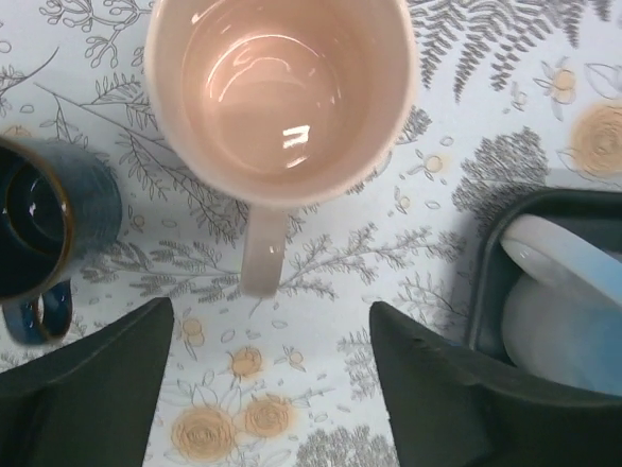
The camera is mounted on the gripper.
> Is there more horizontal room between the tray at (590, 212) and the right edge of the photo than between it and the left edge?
No
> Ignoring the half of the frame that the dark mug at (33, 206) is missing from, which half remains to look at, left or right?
Left
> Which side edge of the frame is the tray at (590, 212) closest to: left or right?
Right
